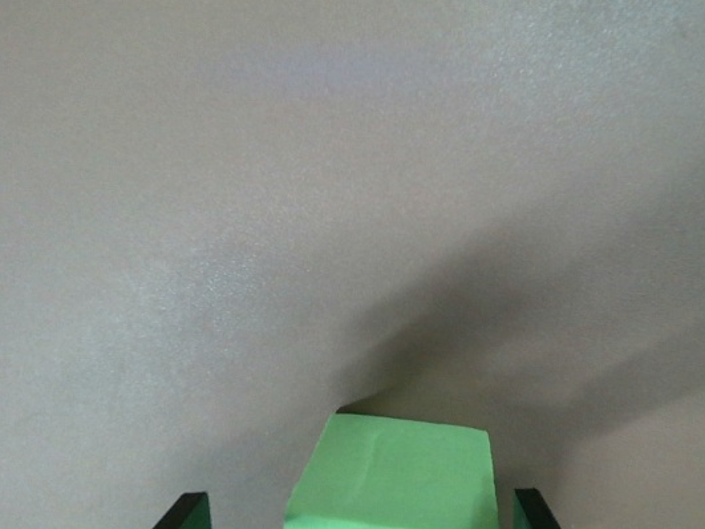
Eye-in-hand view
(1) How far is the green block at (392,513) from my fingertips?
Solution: 3.0 centimetres
